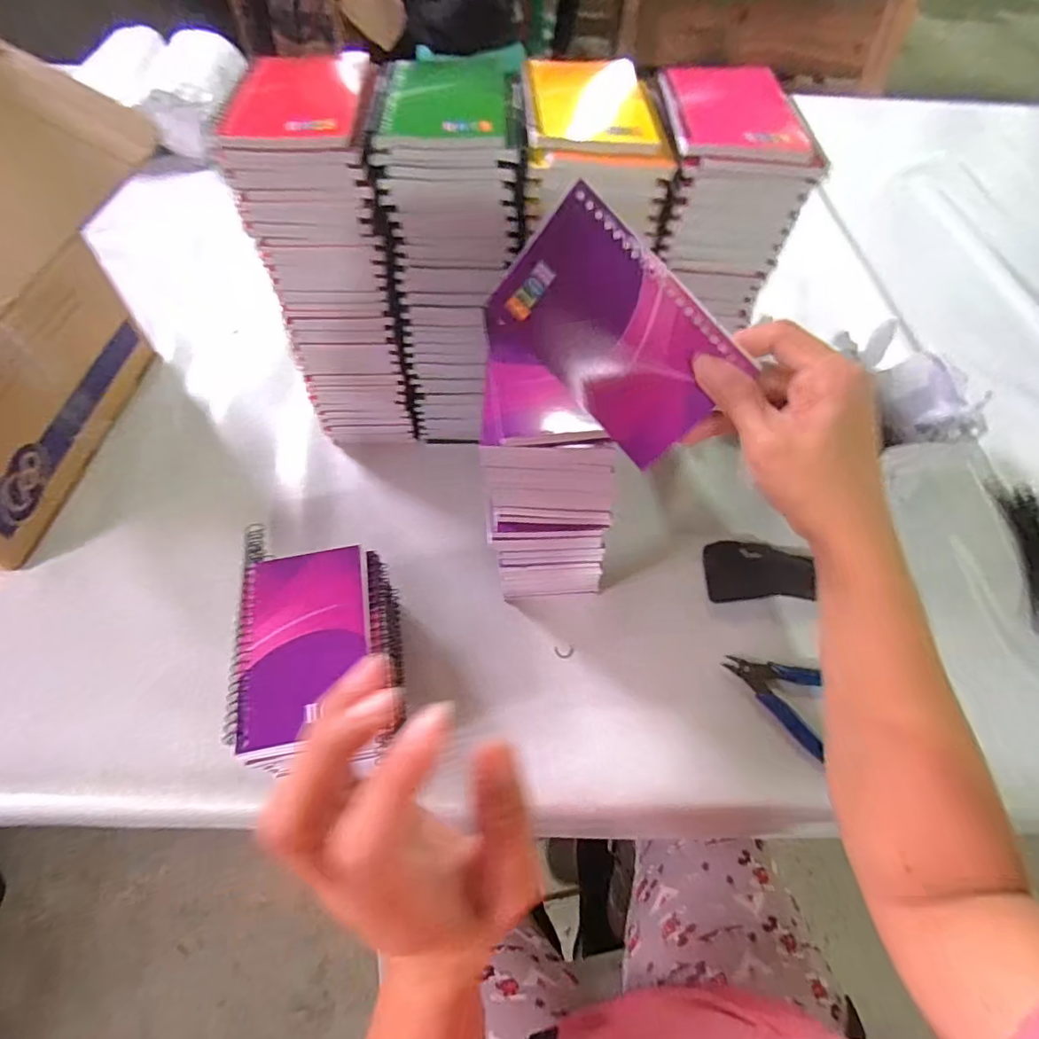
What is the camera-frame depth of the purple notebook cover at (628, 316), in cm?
29.4
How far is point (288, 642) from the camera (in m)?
0.356
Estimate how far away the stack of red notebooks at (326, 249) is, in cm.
47.1
